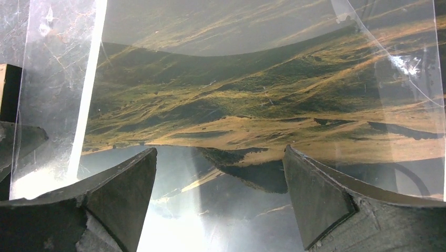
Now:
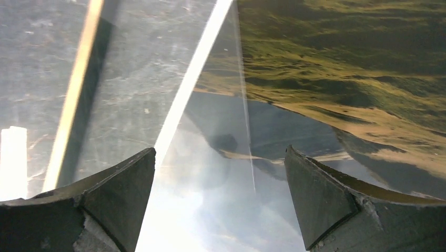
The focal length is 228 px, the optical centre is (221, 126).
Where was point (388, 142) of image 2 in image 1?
[249, 145]
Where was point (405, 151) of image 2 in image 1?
[267, 149]
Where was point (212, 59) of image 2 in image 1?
[91, 122]
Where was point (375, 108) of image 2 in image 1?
[227, 116]
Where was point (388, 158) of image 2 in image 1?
[255, 161]
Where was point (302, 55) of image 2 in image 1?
[156, 92]
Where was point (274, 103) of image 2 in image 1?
[145, 142]
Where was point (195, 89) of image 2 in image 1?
[83, 153]
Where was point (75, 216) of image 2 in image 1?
on the gripper
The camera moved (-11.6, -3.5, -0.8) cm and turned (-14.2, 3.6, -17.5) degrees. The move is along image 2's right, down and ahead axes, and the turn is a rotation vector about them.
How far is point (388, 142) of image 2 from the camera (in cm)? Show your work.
Match in image 1: (249, 145)
Lens distortion: small
Without the rotation = (249, 145) rotated by (14.2, -3.6, 17.5) degrees = (236, 94)
Parallax in x = 236 - 388 = -152 px
Pixels from centre = 236 - 221 = 15 px
Depth = (focal length · move right - pixels from centre · move ahead) / parallax = (228 · (-11.6) - 15 · (-0.8)) / (-152) = (-2644.8 - (-12)) / (-152) = -2632.8 / (-152) = 17.3 cm
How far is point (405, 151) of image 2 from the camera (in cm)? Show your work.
Match in image 1: (267, 149)
Lens distortion: small
Without the rotation = (267, 149) rotated by (14.2, -3.6, 17.5) degrees = (252, 104)
Parallax in x = 252 - 405 = -153 px
Pixels from centre = 252 - 221 = 31 px
Depth = (focal length · move right - pixels from centre · move ahead) / parallax = (228 · (-11.6) - 31 · (-0.8)) / (-153) = (-2644.8 - (-24.8)) / (-153) = -2620 / (-153) = 17.1 cm
